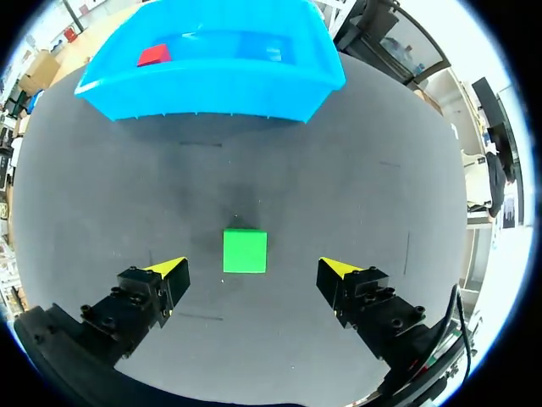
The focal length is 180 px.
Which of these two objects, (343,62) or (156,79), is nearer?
(156,79)

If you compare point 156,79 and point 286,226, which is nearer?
point 156,79

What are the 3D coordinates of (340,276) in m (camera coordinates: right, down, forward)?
(0.041, 0.041, 0.080)

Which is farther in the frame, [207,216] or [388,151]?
[388,151]

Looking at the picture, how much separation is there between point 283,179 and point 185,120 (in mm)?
105

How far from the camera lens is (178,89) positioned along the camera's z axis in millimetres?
107

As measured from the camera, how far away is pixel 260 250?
0.380ft

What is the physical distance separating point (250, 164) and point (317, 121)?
82 millimetres

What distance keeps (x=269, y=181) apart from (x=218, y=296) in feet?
0.35

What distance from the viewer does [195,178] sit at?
0.465 feet

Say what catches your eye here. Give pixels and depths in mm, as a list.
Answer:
- green cube (244, 251): 114 mm

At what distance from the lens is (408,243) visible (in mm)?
165

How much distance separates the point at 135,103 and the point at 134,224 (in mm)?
110

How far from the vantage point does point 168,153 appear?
0.14 metres

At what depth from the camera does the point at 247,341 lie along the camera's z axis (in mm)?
132

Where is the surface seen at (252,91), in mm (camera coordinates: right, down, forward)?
(-6, -79, 116)

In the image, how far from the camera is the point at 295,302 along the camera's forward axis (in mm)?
142

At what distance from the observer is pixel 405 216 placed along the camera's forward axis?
167 mm
